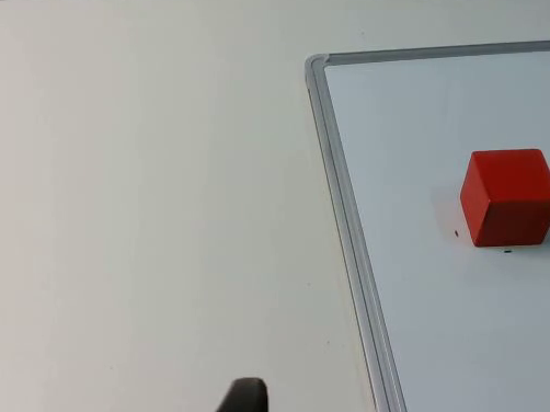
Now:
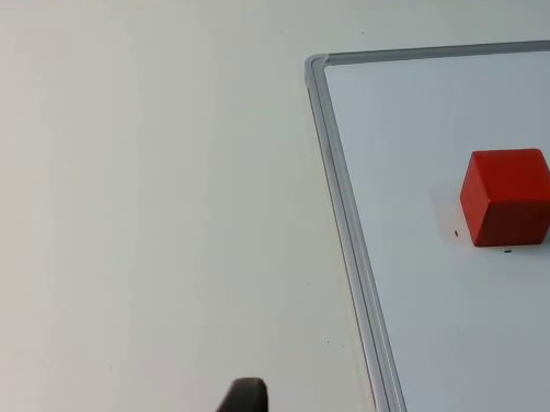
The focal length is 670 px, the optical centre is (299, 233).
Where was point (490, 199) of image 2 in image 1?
[490, 200]
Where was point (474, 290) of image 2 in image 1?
[475, 290]
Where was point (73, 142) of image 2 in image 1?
[73, 142]
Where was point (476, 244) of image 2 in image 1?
[476, 244]
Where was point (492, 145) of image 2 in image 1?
[492, 145]
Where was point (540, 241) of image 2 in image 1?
[540, 241]
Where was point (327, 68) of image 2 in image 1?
[327, 68]
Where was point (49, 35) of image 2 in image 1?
[50, 35]
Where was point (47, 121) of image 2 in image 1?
[47, 120]
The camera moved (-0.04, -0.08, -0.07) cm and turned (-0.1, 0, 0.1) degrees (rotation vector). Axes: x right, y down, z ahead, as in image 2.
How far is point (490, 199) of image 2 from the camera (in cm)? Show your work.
Match in image 1: (490, 200)
Lens distortion: small
With the camera's turn undone = (490, 200) rotated by (0.1, 0, -0.1) degrees = (490, 198)
Parallax in y = 198 - 199 = -1 px, too small to triangulate
Depth: about 44.6 cm
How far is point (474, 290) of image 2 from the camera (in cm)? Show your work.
Match in image 1: (475, 290)
Lens distortion: small
With the camera's turn undone = (475, 290) rotated by (0.1, 0, -0.1) degrees = (475, 289)
Parallax in x = 475 - 474 = 1 px, too small to triangulate
Depth: about 46.1 cm
